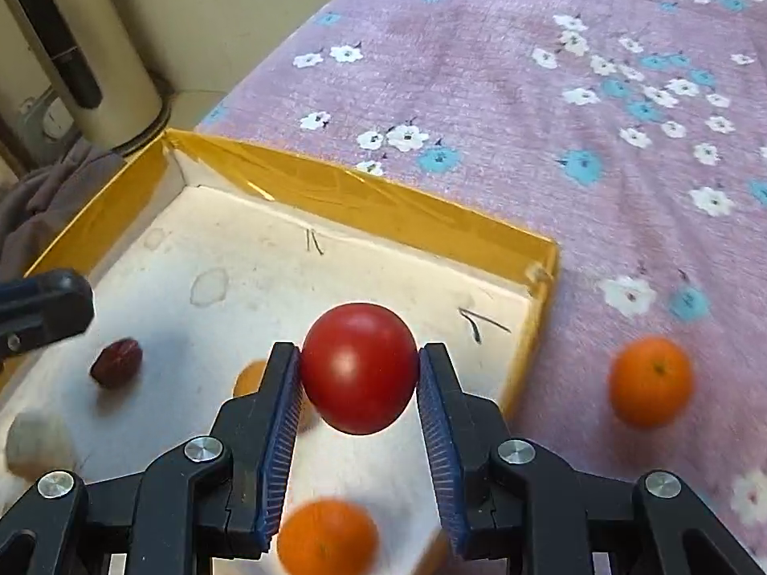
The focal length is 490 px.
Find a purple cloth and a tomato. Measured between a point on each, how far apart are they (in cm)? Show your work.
Purple cloth: at (728, 202), depth ≈ 21.5 cm
Tomato: at (358, 369), depth ≈ 10.5 cm
Offset across the image ≈ 21.1 cm
Depth offset = 21.5 − 10.5 = 11.0 cm
Distance = √(offset across the image² + depth offset²) = √(21.1² + 11.0²) = 23.8 cm
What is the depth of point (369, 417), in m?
0.108
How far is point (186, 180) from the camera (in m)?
0.298
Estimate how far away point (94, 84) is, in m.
1.580
